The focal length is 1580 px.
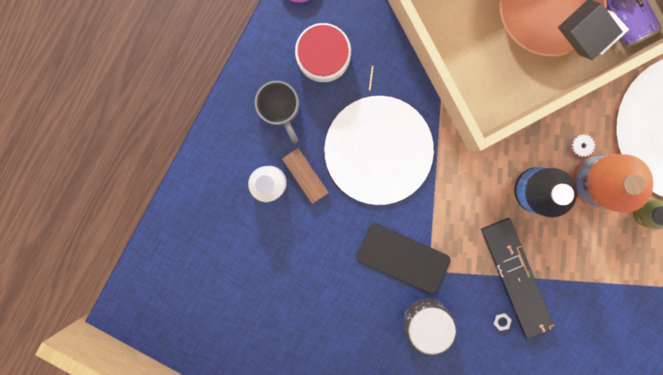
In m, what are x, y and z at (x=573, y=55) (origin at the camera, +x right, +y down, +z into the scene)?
(0.398, -0.217, 2.604)

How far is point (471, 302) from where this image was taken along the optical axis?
2616 mm

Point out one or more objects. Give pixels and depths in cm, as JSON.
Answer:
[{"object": "bottle", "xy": [614, 182], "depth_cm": 233.9}, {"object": "jar", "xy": [323, 52], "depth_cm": 247.1}]

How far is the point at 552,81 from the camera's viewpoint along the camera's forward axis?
8.546 feet

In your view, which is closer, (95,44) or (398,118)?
(398,118)

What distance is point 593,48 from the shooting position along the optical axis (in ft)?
7.965

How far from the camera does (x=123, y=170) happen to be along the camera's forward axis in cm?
342.4

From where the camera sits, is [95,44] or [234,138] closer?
[234,138]

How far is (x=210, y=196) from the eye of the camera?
2614 millimetres

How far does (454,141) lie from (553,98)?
20.0cm

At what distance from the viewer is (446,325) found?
2.468 metres

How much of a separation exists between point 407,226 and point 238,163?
0.298 meters

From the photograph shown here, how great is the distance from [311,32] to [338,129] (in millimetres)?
199

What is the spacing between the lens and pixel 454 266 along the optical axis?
2614 millimetres

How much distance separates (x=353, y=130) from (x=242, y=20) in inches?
34.80

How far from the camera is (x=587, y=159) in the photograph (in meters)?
2.562

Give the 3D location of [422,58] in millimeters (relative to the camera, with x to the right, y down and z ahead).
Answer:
(146, -207, 2538)
